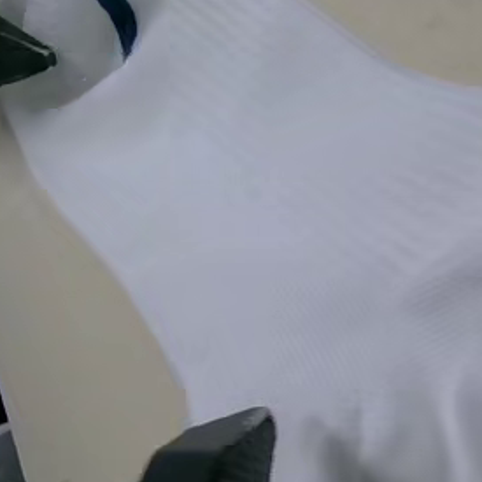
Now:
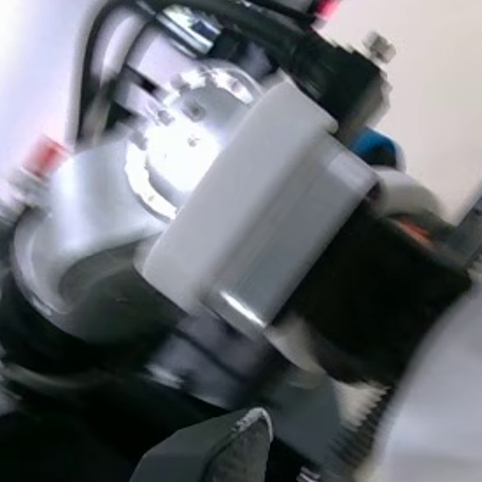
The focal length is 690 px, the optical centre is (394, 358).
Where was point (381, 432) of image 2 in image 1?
moved
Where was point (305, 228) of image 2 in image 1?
out of view
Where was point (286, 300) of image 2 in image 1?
out of view
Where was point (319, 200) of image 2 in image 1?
out of view
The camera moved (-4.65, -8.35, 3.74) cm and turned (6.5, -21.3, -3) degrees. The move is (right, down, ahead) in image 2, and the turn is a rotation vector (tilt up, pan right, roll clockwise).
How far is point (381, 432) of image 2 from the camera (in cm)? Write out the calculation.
In image 1: it moved, so can't triangulate
Depth by eye ≈ 18.3 cm
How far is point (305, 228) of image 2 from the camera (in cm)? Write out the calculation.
In image 1: out of view, so can't triangulate
Depth by eye ≈ 13.5 cm
